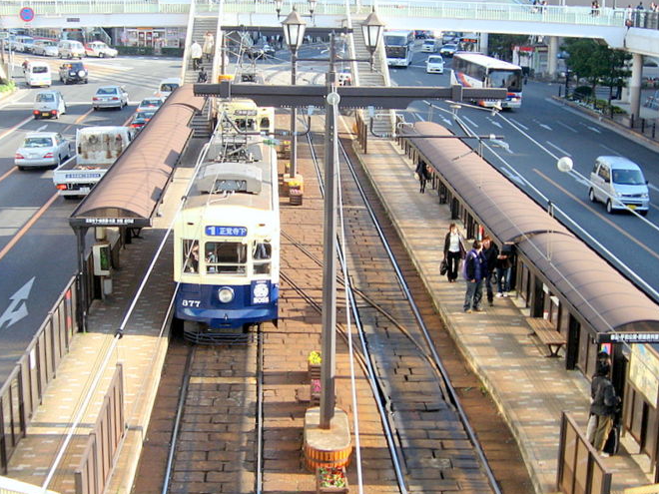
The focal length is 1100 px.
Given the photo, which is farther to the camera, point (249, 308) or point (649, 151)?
point (649, 151)

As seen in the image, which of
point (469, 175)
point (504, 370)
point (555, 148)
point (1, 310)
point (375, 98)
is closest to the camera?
point (375, 98)

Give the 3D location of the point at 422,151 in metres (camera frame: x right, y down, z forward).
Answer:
(3.01, -3.09, 35.30)

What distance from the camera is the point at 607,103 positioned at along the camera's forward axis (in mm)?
63568

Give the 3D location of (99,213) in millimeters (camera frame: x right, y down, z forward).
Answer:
(-4672, -689, 22222)

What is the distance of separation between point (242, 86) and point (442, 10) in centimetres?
4314

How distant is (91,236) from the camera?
97.3ft

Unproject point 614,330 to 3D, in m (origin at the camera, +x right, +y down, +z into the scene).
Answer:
(4.15, 1.22, 15.98)

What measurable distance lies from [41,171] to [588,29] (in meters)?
31.1

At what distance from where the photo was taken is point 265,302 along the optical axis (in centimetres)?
2197

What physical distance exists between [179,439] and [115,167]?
10.9m

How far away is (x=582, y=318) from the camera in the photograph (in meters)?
17.1

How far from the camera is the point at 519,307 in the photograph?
80.5 feet

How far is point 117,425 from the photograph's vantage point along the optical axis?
16.3m

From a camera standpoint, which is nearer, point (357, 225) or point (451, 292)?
point (451, 292)

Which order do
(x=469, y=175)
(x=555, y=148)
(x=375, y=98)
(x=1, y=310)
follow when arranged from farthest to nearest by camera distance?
1. (x=555, y=148)
2. (x=469, y=175)
3. (x=1, y=310)
4. (x=375, y=98)

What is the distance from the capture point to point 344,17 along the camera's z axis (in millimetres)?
59074

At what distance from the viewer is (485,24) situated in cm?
5862

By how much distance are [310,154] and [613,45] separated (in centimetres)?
2118

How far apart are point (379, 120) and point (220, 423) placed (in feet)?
114

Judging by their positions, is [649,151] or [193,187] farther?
[649,151]

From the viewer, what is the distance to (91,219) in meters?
22.2

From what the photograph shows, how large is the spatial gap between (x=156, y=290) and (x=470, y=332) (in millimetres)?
7533
